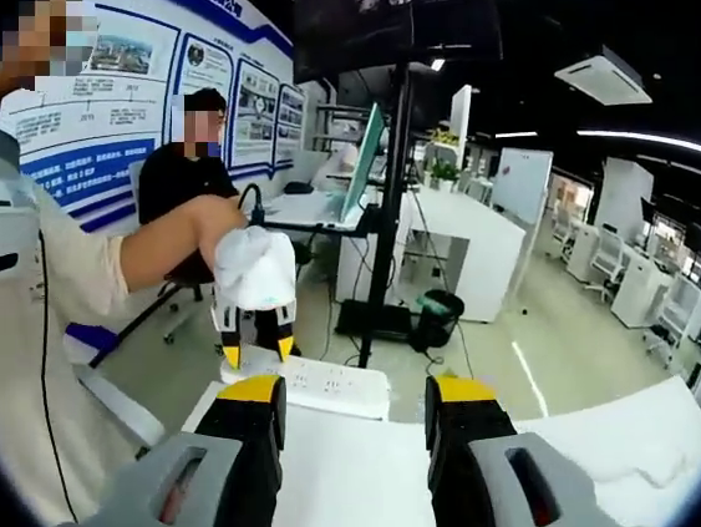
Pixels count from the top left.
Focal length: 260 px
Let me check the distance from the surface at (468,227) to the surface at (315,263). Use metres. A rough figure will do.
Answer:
1.5 meters
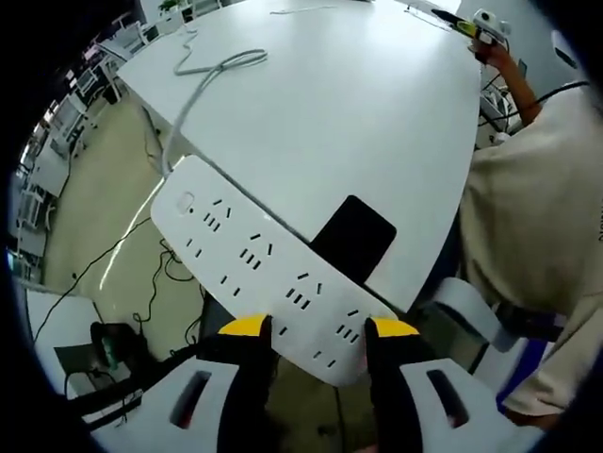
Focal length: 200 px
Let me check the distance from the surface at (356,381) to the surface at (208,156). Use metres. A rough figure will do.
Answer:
0.2 meters
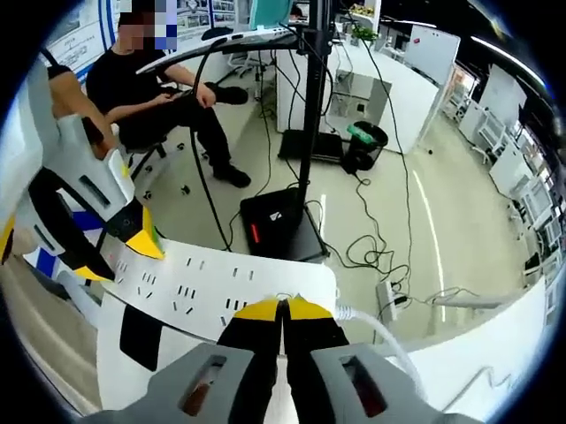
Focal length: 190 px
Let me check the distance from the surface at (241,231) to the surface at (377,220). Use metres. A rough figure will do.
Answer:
0.8 meters
